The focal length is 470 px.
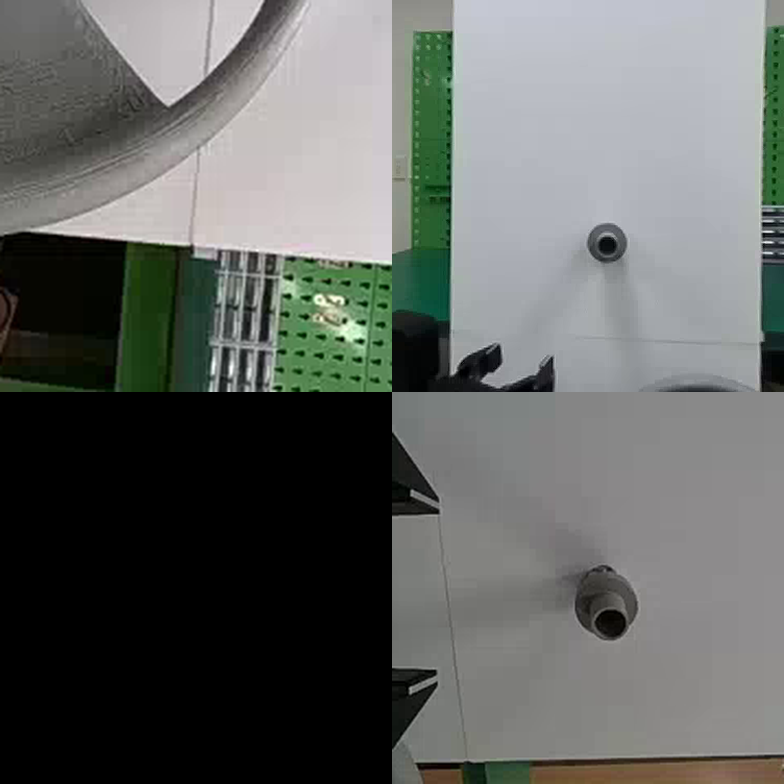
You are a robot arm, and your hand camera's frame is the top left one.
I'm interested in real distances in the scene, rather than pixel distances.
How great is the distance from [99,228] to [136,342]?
0.627 feet

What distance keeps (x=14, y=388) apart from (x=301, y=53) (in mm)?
982

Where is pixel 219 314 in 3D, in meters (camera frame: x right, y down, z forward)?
(0.052, 0.276, 1.106)

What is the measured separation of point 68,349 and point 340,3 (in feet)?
3.82

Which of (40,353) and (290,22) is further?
(40,353)

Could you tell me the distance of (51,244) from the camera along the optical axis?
4.259 ft

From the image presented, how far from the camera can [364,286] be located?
128.7 cm

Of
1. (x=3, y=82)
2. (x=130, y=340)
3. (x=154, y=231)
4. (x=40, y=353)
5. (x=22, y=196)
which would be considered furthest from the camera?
(x=40, y=353)

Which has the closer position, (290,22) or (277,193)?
(290,22)

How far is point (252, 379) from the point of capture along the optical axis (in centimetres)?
110.7

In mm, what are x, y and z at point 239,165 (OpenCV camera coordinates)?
(35, -25, 402)

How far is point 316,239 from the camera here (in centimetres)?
40.3

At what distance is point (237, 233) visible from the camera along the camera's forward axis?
1.313 feet

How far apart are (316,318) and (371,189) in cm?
94.7

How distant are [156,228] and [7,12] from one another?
0.27m

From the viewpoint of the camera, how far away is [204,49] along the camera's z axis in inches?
15.89

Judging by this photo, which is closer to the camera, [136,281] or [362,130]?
[362,130]

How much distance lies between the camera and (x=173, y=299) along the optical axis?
0.53 m

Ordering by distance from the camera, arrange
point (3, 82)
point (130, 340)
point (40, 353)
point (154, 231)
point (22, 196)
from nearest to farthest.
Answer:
point (22, 196)
point (3, 82)
point (154, 231)
point (130, 340)
point (40, 353)

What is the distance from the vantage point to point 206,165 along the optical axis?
40.1 cm

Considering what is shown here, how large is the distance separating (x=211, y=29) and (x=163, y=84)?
0.06m

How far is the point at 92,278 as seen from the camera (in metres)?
1.30

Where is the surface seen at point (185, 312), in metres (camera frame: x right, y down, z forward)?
(-0.010, 0.098, 0.399)
